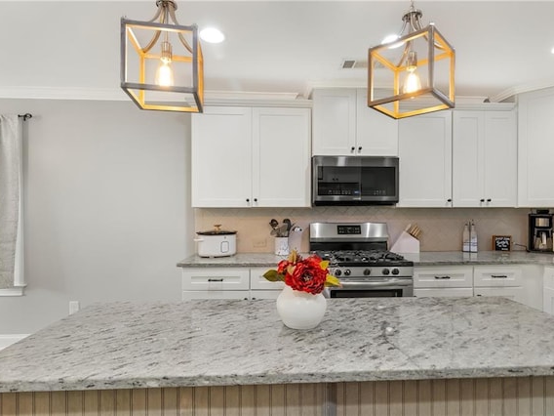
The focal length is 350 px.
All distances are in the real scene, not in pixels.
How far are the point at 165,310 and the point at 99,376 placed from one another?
0.64 m

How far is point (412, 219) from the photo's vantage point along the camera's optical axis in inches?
141

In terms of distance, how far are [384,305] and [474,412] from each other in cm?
60

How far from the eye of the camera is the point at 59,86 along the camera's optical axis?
132 inches

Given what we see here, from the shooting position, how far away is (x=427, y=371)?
3.41 feet

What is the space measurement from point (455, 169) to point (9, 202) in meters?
4.28

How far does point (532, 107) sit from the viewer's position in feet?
10.4

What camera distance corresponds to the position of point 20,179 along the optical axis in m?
3.46

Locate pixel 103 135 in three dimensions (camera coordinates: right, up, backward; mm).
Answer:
(-1731, 729, -3506)

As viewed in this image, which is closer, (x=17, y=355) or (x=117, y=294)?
(x=17, y=355)

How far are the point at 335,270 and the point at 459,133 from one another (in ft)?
5.97

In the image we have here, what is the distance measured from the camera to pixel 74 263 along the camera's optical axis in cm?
351

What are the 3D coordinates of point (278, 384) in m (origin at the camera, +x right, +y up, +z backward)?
(0.01, -0.58, -1.14)

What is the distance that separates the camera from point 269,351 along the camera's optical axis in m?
1.19

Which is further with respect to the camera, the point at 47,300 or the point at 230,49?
the point at 47,300

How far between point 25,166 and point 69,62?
1.30 m

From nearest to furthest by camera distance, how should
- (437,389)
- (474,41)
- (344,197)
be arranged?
(437,389), (474,41), (344,197)

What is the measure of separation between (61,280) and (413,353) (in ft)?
11.5

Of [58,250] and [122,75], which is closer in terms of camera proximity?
[122,75]

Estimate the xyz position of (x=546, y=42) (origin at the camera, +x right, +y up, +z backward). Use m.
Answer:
(1.90, 1.16, -2.39)

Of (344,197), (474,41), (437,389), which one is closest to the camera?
(437,389)

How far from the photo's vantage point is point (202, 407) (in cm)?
114

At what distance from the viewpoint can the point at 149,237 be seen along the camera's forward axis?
3.54 meters
